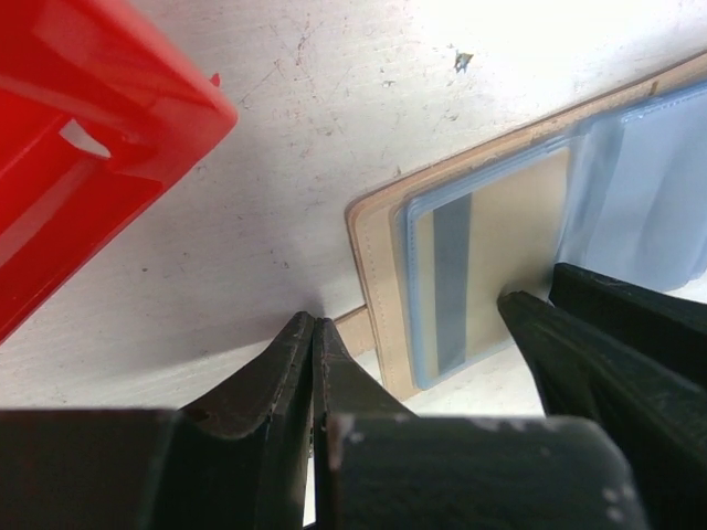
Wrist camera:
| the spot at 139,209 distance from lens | 71 millimeters |
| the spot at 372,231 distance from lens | 140 millimeters |
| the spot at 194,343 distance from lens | 137 millimeters |
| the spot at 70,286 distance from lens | 110 millimeters |
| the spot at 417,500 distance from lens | 29 millimeters |
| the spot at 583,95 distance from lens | 143 millimeters |
